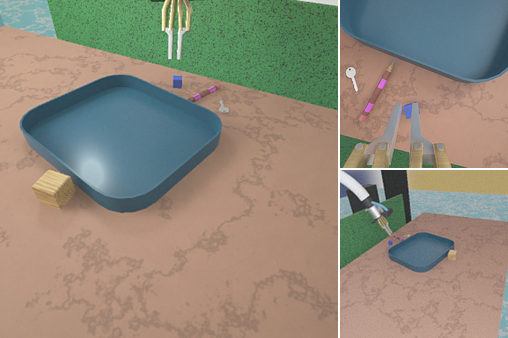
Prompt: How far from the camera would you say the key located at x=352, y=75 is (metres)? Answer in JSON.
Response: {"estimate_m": 0.195}

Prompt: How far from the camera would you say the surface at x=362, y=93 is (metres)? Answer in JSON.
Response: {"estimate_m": 0.197}

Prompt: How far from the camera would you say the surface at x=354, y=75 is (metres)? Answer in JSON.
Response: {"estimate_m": 0.196}

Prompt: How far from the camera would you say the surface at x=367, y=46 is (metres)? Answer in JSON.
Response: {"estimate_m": 0.201}

